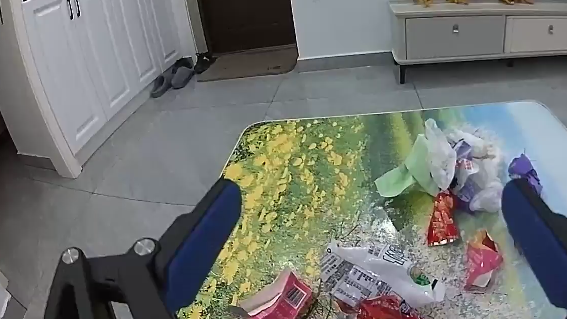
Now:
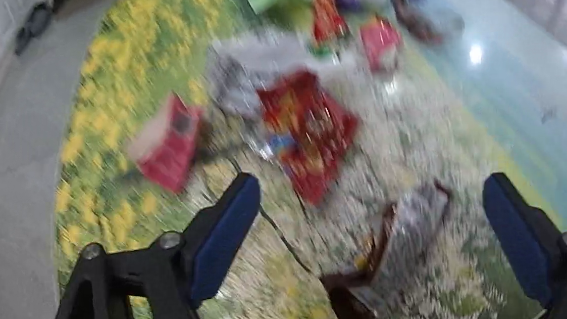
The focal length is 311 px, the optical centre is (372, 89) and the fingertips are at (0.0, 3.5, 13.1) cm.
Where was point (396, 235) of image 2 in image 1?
out of view
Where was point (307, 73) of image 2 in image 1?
[401, 300]
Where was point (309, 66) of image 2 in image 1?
[404, 294]
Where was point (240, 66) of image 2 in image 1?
[350, 266]
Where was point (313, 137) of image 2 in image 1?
out of view
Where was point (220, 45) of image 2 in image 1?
[337, 247]
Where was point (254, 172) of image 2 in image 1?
out of view
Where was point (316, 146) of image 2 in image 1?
out of view
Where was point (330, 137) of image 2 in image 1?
out of view
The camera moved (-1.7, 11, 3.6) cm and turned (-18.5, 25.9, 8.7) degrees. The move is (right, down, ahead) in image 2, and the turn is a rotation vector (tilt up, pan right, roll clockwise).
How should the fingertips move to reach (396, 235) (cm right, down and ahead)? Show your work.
Match in image 1: out of view, so can't triangulate
Estimated depth ≈ 13.8 cm
Right of the camera ≈ 1.1 cm
Down from the camera ≈ 7.1 cm
Offset = (right, down, depth) − fingertips = (1.1, 7.1, 13.8) − (0.0, 3.5, 13.1) = (1.1, 3.6, 0.7) cm
Between the fingers? no
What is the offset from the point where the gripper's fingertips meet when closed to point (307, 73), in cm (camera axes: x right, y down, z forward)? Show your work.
Match in image 1: (401, 300)
Lens distortion: too large to triangulate
Estimated depth ≈ 19.0 cm
Right of the camera = (x − centre x) × depth / focal length = (307 − 372) × 19.0 / 311 = -4.0 cm
Down from the camera = (y − centre y) × depth / focal length = (73 − 89) × 19.0 / 311 = -1.0 cm
Offset = (right, down, depth) − fingertips = (-4.0, -1.0, 19.0) − (0.0, 3.5, 13.1) = (-4.0, -4.5, 5.9) cm
Between the fingers? no
